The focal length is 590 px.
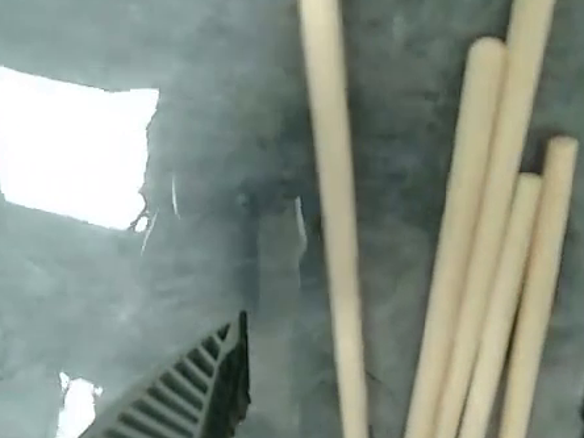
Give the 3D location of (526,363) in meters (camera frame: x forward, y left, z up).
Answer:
(0.125, -0.050, -0.031)

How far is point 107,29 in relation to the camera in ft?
0.324

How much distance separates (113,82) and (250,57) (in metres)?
0.024

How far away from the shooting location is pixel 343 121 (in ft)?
0.332

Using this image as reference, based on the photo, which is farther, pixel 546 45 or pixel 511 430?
pixel 511 430

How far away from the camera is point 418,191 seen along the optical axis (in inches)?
4.35

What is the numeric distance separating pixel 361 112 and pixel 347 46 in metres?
0.011

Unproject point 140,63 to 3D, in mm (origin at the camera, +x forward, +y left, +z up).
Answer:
(101, 25, 26)

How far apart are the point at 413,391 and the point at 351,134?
0.062 meters

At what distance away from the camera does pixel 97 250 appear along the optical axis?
119 millimetres

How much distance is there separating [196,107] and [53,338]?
0.207 ft

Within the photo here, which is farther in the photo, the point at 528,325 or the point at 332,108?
the point at 528,325

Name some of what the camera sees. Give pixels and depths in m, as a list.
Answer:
- loose chopsticks (496,315): 0.118 m

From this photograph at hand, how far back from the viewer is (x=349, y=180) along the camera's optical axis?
0.107 m

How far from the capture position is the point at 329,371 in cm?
13.2

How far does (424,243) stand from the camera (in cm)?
11.6

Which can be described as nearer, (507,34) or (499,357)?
(507,34)

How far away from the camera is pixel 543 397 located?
13.4 cm
